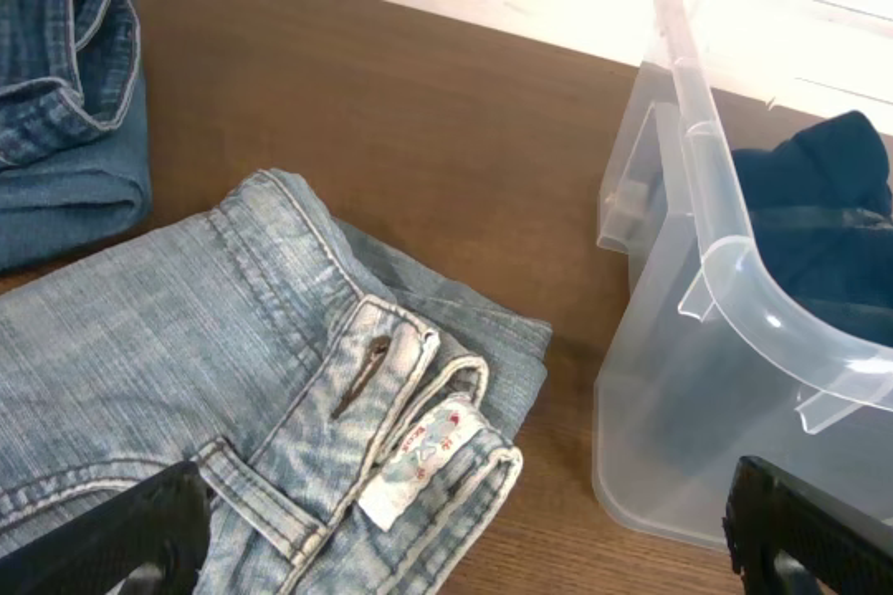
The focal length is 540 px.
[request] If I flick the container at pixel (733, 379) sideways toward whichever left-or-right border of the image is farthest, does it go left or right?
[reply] Left.
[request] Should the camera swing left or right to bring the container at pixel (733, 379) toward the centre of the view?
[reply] Right.
